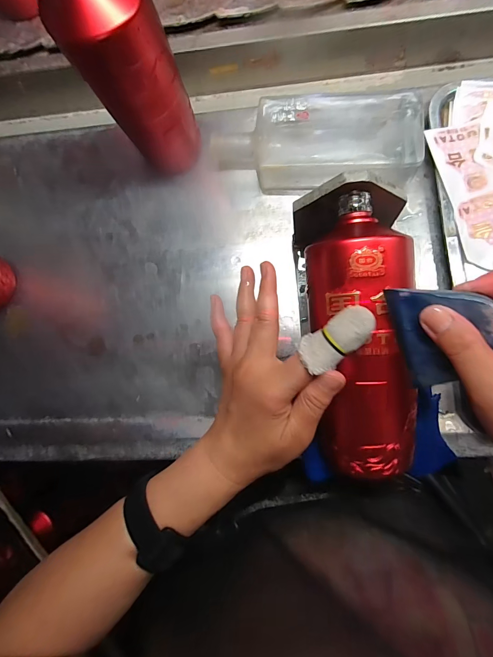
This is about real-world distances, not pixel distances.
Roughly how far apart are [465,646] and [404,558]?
0.061 metres

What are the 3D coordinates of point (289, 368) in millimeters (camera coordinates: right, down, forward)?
(31, 28, 235)

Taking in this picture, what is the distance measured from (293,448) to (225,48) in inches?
18.39

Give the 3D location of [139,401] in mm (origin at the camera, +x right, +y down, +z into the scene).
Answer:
(-123, 83, 388)

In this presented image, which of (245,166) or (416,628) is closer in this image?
(416,628)

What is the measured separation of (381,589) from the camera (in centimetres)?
23.3

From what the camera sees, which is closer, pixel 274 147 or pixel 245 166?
pixel 274 147

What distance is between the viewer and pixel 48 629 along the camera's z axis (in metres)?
0.249

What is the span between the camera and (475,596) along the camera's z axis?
0.711 feet

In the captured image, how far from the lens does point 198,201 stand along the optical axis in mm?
405

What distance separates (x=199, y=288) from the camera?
0.391 meters

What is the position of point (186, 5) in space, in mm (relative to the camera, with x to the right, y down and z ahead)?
(-78, -418, 398)

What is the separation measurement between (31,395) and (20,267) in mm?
171

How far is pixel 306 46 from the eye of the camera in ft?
1.239

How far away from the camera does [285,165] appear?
13.40 inches

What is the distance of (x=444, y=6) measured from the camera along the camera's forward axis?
333 millimetres

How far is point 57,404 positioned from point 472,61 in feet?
2.256

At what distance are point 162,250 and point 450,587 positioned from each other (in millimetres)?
407

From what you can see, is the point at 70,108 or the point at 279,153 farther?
the point at 70,108

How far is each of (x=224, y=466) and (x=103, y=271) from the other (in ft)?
0.950

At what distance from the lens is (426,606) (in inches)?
8.41

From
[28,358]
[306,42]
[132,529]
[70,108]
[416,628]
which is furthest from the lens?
[70,108]

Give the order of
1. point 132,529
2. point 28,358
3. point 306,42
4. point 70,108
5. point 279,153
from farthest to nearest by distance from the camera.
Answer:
1. point 70,108
2. point 28,358
3. point 306,42
4. point 279,153
5. point 132,529
